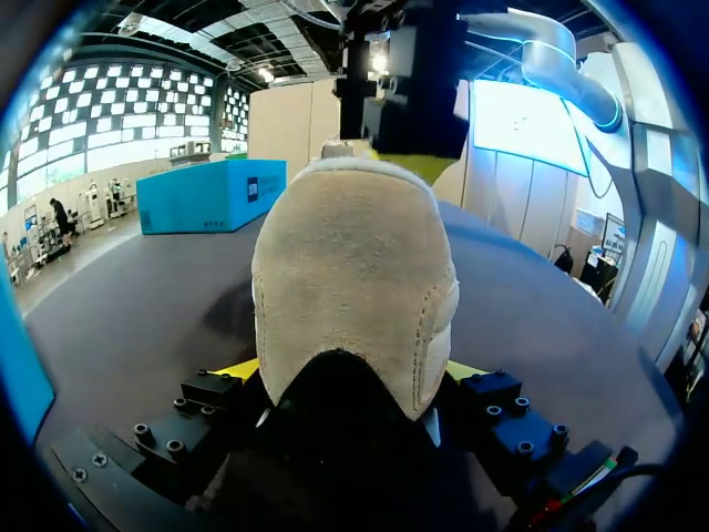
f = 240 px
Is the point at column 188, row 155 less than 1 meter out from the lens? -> nope
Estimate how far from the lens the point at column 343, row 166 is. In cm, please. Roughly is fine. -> 7
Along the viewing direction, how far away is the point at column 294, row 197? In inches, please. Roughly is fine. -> 3
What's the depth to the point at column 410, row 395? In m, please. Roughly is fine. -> 0.07
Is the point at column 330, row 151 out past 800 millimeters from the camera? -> yep
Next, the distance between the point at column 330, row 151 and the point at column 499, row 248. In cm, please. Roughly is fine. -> 168
